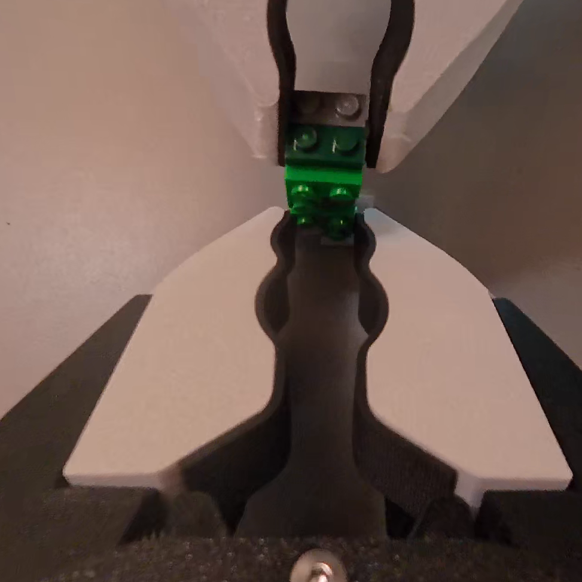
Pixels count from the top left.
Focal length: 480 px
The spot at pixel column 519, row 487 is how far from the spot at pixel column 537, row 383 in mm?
19 millimeters
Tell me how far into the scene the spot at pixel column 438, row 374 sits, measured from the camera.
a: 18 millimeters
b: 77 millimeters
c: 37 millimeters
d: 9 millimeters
b
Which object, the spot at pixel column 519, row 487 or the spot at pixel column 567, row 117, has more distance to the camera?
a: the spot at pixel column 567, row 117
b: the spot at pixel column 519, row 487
a
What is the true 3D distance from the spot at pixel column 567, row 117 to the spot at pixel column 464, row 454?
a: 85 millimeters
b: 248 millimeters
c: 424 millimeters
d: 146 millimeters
d
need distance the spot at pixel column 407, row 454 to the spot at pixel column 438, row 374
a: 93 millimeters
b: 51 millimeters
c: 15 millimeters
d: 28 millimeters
c
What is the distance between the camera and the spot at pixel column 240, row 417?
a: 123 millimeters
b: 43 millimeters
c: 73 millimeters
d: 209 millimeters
c
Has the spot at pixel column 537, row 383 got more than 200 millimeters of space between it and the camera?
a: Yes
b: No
b
